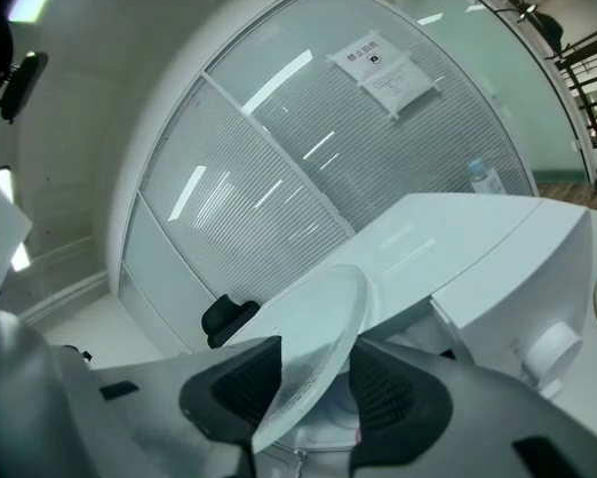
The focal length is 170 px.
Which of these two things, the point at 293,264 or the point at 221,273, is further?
the point at 221,273

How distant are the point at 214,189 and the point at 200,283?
70.8 centimetres

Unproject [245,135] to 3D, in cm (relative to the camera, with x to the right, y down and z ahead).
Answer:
(-29.8, -56.5, 86.4)

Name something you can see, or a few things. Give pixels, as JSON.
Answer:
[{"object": "plate", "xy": [325, 317]}]

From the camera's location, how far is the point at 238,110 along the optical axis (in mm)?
838

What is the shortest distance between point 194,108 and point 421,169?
138.5cm

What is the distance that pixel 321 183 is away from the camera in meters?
0.815

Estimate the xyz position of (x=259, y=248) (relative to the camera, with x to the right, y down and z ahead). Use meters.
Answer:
(-0.230, 0.056, 0.998)

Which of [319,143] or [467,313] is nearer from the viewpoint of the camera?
[467,313]

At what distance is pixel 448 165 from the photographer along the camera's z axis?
0.611 metres

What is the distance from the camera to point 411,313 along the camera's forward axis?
9.0cm

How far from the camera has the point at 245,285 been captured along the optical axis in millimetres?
1097

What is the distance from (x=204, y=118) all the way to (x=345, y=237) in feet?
3.686

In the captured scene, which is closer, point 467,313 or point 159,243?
point 467,313

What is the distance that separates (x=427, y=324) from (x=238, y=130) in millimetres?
1107

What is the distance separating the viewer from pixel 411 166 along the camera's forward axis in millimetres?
672

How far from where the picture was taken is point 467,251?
0.073 metres

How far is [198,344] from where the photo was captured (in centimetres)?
149.2
